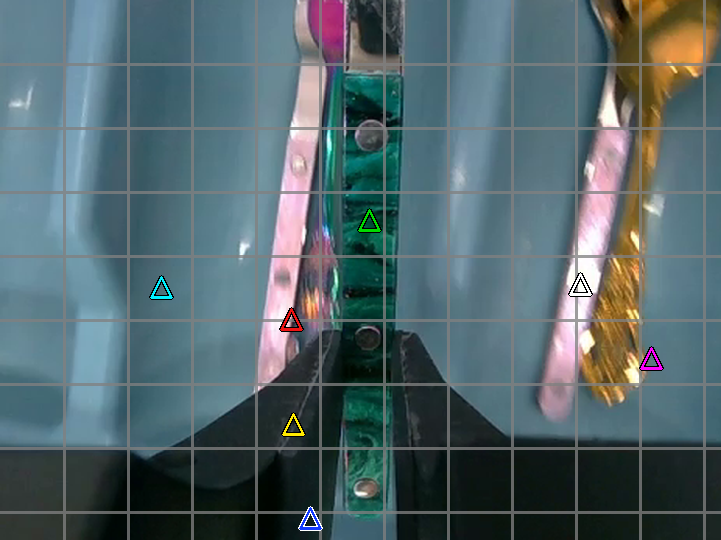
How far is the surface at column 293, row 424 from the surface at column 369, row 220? Approx. 5.0 cm.
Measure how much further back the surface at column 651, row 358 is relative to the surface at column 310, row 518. Approx. 13.5 cm.
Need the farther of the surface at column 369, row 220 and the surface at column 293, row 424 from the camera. The surface at column 369, row 220.
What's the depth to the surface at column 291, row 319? Approx. 24.8 cm.
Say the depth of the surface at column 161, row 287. Approx. 24.1 cm.
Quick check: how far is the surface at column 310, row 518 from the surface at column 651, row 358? Approx. 18.0 cm.
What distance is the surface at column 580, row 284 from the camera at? Approx. 22.8 cm.
